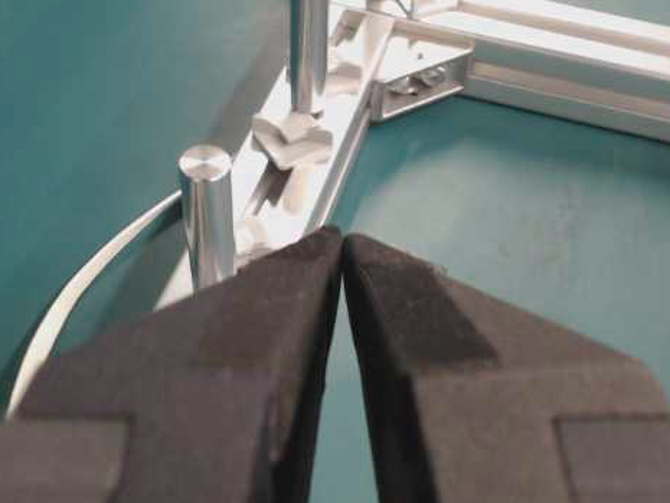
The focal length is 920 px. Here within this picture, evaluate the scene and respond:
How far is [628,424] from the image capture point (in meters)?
0.080

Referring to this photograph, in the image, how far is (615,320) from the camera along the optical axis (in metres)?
0.287

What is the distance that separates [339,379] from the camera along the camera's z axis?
26.8 cm

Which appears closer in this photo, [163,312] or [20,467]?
[20,467]

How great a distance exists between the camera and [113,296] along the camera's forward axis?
28.2cm

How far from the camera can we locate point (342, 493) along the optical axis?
9.67 inches

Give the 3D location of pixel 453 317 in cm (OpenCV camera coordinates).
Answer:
(1.4, 0.8, 11.2)

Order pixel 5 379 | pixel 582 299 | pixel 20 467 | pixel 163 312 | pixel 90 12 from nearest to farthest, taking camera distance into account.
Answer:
pixel 20 467 → pixel 163 312 → pixel 5 379 → pixel 582 299 → pixel 90 12

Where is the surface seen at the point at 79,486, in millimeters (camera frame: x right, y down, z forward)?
(-25, 23, 90)

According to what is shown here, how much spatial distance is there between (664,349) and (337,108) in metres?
0.127

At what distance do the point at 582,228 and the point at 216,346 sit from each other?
22.9 centimetres

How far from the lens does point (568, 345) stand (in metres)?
0.101

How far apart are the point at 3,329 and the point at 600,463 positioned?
0.228 metres

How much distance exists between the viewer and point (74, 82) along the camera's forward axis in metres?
0.343

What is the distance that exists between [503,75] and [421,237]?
8.0cm

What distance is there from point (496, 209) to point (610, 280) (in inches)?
1.74

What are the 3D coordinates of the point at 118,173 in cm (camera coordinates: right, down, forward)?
(-7.4, -2.7, 31.4)

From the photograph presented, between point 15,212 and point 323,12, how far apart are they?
12.1 cm

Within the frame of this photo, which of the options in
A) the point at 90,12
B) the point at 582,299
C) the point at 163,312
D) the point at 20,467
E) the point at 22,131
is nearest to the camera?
the point at 20,467

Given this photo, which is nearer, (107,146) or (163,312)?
(163,312)

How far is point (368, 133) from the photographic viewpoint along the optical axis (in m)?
0.335

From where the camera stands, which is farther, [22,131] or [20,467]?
[22,131]

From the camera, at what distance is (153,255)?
0.293m
